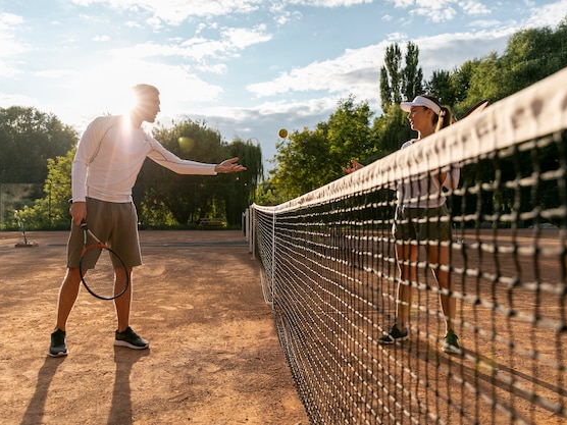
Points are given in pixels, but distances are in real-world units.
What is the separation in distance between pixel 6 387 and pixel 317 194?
2289 mm

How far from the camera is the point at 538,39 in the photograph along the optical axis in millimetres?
27972

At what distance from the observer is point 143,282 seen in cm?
755

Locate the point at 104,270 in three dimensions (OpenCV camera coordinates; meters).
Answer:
(-3.08, 1.00, 8.85)

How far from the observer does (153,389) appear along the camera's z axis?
125 inches

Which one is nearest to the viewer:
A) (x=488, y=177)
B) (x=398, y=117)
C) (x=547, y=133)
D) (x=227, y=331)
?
(x=547, y=133)

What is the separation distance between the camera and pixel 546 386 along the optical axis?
310 cm

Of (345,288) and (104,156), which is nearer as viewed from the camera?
(345,288)

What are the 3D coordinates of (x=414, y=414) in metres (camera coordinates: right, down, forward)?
(0.71, 1.09, 2.78)

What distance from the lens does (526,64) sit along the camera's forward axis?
87.5 feet

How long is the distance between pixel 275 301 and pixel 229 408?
2.87 m

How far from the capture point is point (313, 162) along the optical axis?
61.0 feet

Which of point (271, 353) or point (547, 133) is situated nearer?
point (547, 133)

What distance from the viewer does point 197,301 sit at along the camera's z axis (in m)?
6.09

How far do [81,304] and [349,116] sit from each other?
15851 millimetres

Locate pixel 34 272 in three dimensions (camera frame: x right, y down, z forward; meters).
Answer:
(-4.29, 1.04, 8.87)

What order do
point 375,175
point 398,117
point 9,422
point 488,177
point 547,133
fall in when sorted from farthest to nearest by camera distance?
point 398,117
point 488,177
point 9,422
point 375,175
point 547,133

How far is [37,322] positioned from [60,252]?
28.4ft

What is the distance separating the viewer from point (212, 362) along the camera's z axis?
3730 millimetres

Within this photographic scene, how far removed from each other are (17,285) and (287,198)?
42.9ft

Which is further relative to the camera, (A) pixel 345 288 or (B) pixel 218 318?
(B) pixel 218 318

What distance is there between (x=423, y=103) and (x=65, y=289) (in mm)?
3061

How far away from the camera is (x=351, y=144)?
1954cm
